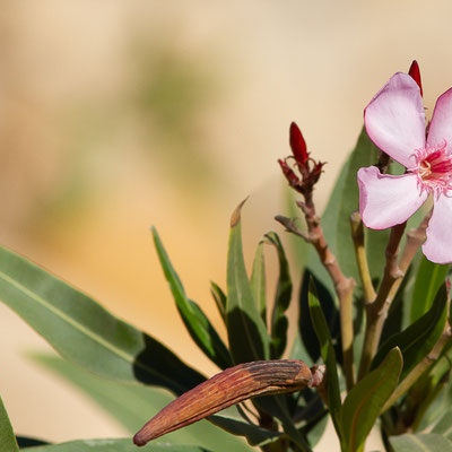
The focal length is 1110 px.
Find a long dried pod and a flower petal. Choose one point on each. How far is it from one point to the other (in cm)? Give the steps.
Long dried pod: pixel (228, 393), depth ≈ 26.0 cm
Flower petal: pixel (397, 119), depth ≈ 27.0 cm
Gap across the image ≈ 7.7 cm
Depth gap = 27.0 − 26.0 = 1.0 cm
Distance = √(gap across the image² + depth gap²) = √(7.7² + 1.0²) = 7.8 cm
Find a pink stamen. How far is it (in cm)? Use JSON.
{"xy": [436, 170], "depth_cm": 27.7}
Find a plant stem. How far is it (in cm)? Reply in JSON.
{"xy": [337, 281], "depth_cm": 30.1}
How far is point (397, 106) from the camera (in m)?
0.270
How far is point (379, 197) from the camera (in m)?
0.264
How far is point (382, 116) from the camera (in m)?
0.269
